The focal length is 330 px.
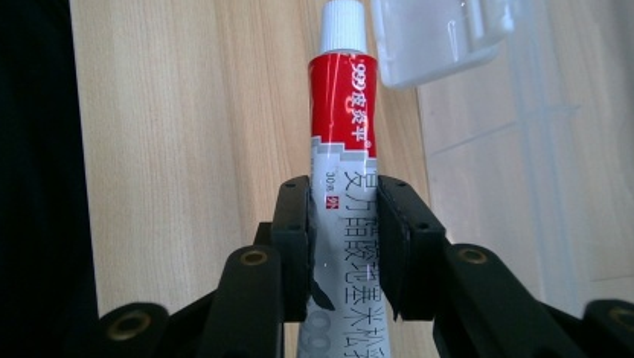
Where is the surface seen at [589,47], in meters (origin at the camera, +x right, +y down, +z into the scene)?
(0.192, -0.093, 0.234)

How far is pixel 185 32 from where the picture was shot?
0.667ft

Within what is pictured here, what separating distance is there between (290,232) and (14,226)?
204 mm

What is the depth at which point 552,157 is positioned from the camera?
0.223 metres

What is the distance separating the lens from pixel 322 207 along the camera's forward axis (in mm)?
95

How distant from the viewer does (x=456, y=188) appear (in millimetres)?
214

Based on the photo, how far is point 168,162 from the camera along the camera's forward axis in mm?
195

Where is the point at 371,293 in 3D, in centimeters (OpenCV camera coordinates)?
(1.5, 3.2, 9.1)

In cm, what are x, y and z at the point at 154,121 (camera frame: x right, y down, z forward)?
(-9.7, -3.5, 19.6)

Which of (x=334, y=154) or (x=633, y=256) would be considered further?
(x=633, y=256)

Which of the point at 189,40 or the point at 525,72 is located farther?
the point at 525,72

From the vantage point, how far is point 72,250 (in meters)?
0.191

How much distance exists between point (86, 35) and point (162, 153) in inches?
3.35

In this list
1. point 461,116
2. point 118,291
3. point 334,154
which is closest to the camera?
point 334,154

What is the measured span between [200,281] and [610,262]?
265 mm

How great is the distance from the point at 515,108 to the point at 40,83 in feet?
0.986

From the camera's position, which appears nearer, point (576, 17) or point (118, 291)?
point (118, 291)

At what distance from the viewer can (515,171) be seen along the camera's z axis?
22.0 centimetres

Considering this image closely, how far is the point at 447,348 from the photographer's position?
0.227 feet

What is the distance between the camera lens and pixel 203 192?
19.6 cm

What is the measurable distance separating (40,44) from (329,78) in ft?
0.663

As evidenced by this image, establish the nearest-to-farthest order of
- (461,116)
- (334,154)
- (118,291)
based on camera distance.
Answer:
1. (334,154)
2. (118,291)
3. (461,116)

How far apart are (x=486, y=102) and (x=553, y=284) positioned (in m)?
0.127
